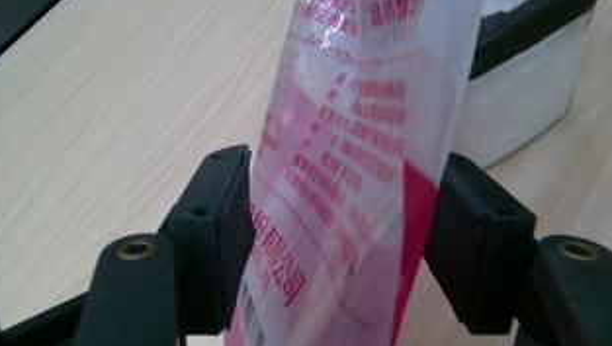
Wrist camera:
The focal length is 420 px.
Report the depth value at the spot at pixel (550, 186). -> 183 millimeters
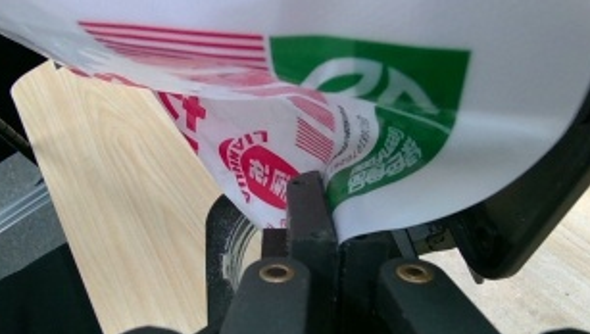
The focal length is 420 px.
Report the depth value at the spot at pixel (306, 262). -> 82 millimeters
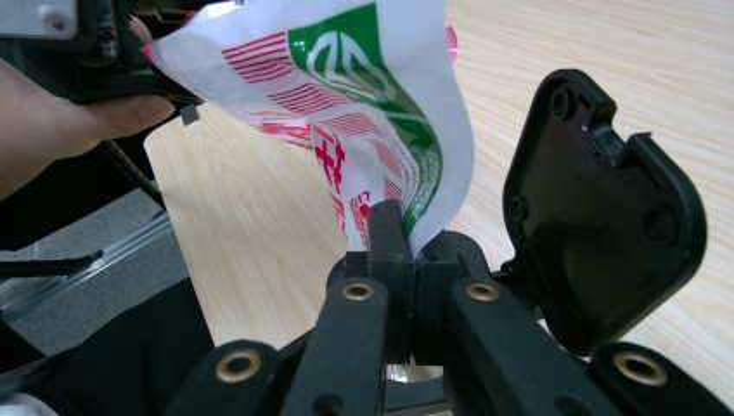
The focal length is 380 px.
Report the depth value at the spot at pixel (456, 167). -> 78 millimeters
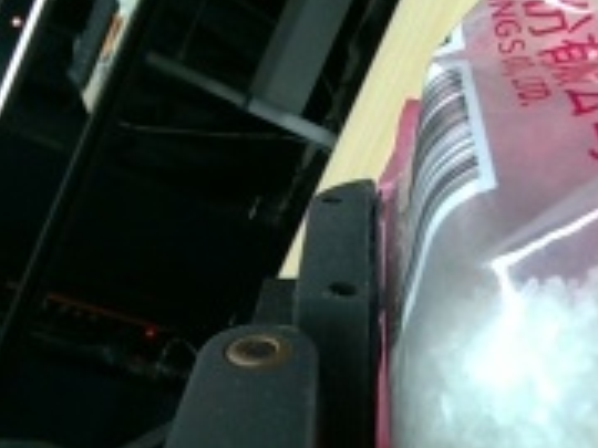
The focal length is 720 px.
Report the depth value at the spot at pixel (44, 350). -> 1600 millimeters
